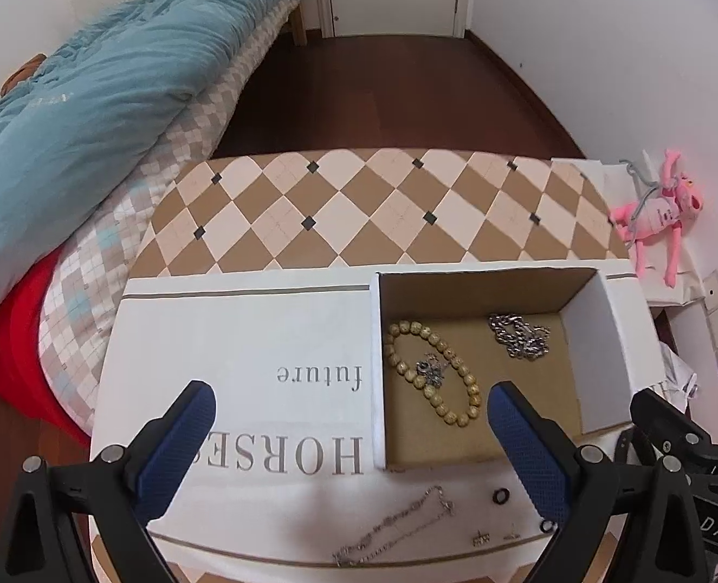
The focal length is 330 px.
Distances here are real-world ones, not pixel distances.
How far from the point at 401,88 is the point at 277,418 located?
1455mm

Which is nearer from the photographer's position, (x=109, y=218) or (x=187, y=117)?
(x=109, y=218)

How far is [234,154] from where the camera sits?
1071 millimetres

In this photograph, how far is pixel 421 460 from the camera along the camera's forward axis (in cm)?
21.5

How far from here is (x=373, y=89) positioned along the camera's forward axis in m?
1.271

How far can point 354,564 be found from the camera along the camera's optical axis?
178 millimetres

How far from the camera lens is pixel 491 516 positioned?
0.190 meters

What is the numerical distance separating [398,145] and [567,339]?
38.42 inches

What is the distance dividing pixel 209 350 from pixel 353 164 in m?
0.251

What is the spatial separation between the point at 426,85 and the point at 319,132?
0.600 m

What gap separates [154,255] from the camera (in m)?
0.312

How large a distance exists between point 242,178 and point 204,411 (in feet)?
1.068

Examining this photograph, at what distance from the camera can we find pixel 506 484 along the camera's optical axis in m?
0.201

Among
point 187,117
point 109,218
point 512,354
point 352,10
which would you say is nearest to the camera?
point 512,354

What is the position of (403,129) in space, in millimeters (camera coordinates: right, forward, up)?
(167, 1114, 596)

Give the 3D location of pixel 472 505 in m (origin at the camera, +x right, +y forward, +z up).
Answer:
(0.084, 0.196, -0.156)

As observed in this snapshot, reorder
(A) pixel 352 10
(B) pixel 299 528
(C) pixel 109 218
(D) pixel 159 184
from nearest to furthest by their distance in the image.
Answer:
1. (B) pixel 299 528
2. (C) pixel 109 218
3. (D) pixel 159 184
4. (A) pixel 352 10

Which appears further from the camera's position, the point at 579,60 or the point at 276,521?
the point at 579,60

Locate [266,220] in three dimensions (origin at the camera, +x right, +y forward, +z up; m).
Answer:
(-0.095, 0.326, 0.073)

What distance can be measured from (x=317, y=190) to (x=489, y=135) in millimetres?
1049

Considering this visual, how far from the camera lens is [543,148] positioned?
1071 mm

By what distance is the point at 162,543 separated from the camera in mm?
176

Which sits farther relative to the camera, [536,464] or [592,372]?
[592,372]
